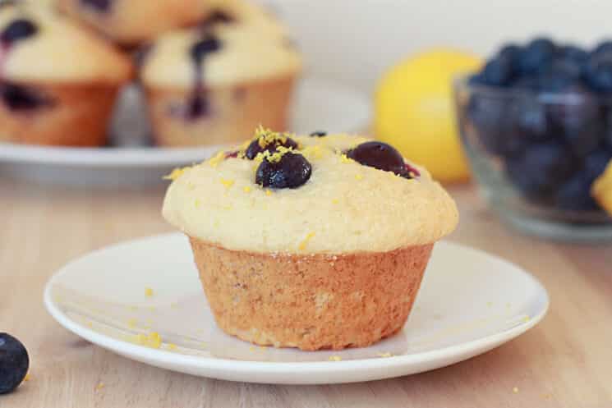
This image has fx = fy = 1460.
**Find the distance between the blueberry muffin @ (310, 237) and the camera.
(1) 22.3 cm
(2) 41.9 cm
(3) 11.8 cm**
(2)

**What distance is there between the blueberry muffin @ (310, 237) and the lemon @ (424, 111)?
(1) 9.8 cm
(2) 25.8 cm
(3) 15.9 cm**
(2)

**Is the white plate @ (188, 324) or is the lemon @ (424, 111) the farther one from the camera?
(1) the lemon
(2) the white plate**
(1)

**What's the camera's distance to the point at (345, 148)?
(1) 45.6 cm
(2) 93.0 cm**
(1)

